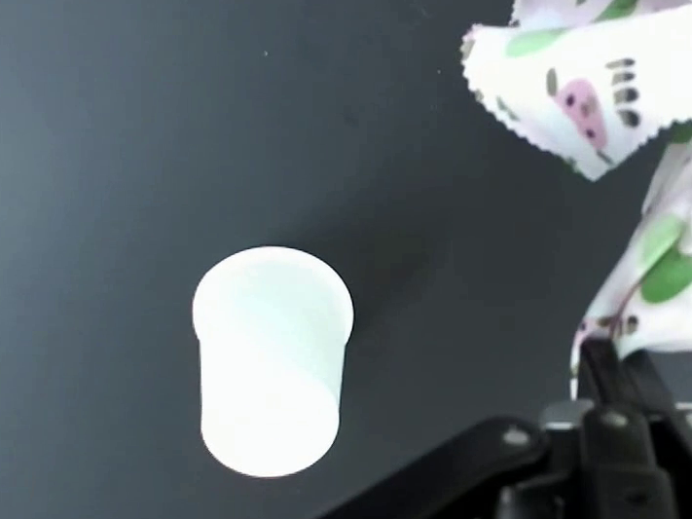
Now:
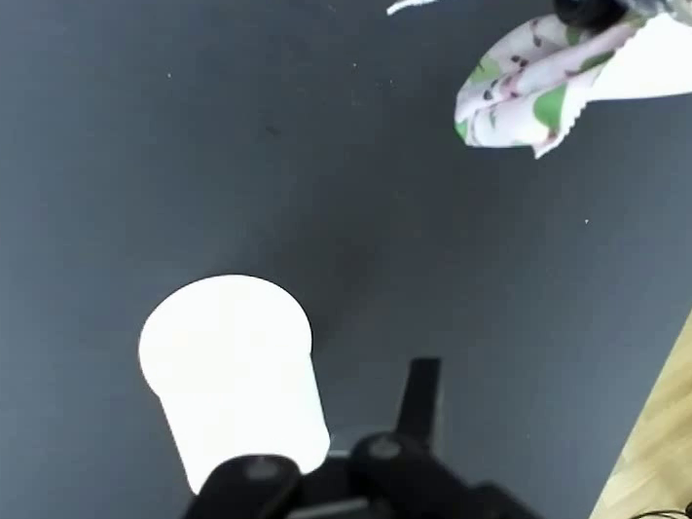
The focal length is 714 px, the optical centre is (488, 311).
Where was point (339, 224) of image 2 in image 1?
[398, 220]
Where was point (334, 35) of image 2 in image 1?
[425, 42]
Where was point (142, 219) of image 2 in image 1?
[218, 181]
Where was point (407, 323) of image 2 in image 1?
[446, 327]
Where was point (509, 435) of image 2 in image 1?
hidden
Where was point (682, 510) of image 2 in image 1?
out of view
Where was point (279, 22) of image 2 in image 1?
[376, 22]
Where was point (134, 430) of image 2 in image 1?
[175, 374]
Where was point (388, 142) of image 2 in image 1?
[459, 151]
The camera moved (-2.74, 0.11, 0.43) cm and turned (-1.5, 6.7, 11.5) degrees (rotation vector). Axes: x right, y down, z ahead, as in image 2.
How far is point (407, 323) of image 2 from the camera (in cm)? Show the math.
In image 1: (446, 327)
Lens distortion: small
Without the rotation = (446, 327) rotated by (1.5, -6.7, -11.5) degrees = (364, 325)
Disparity in x = 364 - 407 = -43 px
Pixels from centre = 364 - 488 = -124 px
Depth = (focal length * move right - pixels from centre * move ahead) / disparity = (714 * (-2.74) - (-124) * 0.43) / (-43) = (-1956.36 - (-53.32)) / (-43) = -1903.04 / (-43) = 44.3 cm
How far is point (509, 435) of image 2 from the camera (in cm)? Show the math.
In image 1: hidden, so can't triangulate
Depth by eye ~ 52.1 cm
